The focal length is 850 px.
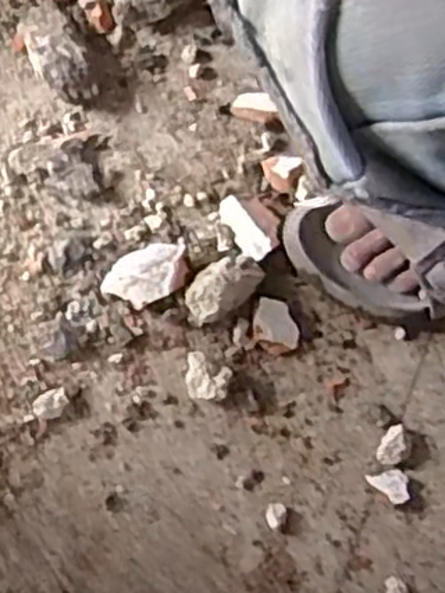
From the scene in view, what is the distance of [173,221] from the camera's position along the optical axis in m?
0.609

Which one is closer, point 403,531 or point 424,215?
point 424,215

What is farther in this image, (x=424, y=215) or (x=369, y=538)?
(x=369, y=538)

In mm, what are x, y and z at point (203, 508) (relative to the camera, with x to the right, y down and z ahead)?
(-14, 142, 576)

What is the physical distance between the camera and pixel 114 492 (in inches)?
22.70

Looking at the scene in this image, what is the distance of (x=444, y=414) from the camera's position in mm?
600

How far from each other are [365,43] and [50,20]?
0.464m

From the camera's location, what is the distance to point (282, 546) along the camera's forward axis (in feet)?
1.885

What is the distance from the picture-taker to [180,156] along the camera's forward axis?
62.3 centimetres

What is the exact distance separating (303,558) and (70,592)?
156mm

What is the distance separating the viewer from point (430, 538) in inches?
23.10

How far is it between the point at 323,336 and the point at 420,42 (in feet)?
1.393

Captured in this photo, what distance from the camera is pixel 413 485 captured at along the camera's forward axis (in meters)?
0.586

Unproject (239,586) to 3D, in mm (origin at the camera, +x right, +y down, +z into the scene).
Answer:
(10, 191, 572)

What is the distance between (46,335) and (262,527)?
0.638 feet

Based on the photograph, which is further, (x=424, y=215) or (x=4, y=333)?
(x=4, y=333)

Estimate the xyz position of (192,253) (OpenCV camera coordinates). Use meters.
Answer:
(-0.022, -0.031, 0.605)

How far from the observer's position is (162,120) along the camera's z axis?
0.626 metres

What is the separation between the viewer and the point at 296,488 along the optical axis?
0.585 m

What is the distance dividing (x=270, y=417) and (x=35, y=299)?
18.3 centimetres

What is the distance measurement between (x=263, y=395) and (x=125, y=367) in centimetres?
9.7
